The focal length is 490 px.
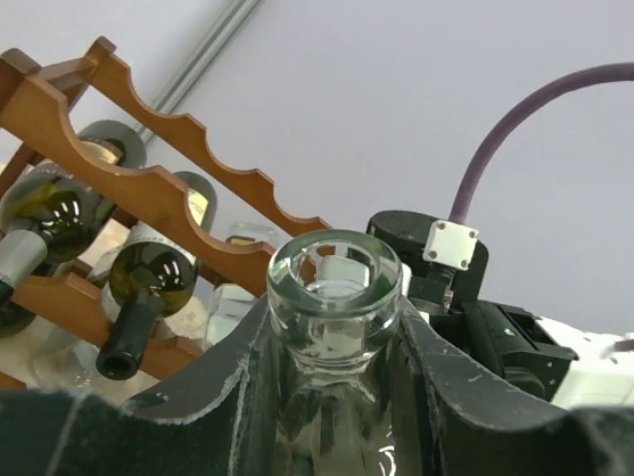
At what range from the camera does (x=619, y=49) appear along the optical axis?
0.671 metres

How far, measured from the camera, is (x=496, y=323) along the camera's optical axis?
1.046ft

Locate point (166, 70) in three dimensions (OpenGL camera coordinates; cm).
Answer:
(-24.8, 27.8, -82.3)

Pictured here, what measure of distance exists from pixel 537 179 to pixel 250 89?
1.584 feet

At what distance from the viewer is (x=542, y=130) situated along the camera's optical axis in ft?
2.294

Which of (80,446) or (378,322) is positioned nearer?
(80,446)

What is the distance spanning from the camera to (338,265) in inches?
4.94

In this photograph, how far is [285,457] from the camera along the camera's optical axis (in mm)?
129

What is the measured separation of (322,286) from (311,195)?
691 millimetres

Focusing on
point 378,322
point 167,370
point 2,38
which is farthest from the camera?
point 2,38

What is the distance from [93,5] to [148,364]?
1.637ft

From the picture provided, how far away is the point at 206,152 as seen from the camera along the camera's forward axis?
53.8 cm

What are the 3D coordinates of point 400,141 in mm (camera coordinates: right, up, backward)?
(130, 150, -766)

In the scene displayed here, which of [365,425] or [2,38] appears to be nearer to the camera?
[365,425]

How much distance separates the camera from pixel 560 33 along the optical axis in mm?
695

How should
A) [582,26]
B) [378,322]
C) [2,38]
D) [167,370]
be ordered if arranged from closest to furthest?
[378,322]
[167,370]
[2,38]
[582,26]

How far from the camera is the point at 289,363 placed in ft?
0.393

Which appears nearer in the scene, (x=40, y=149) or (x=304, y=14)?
(x=40, y=149)

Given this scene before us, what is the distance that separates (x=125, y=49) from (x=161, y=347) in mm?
523

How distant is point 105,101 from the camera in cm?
78.1

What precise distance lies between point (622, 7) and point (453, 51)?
0.770 ft

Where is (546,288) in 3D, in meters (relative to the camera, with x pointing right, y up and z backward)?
(0.334, -0.074, -0.698)

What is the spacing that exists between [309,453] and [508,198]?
661 millimetres
